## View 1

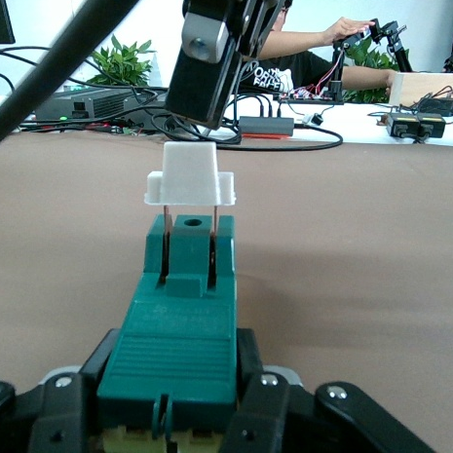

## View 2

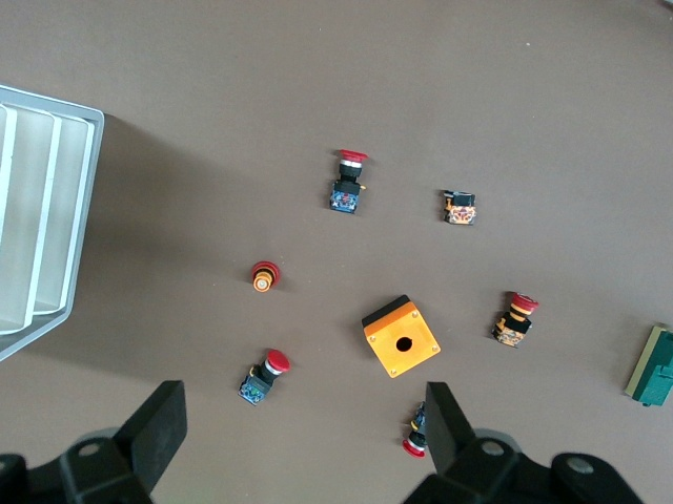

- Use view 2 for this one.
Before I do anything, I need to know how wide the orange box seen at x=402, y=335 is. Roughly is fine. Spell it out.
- Seventy-nine millimetres.
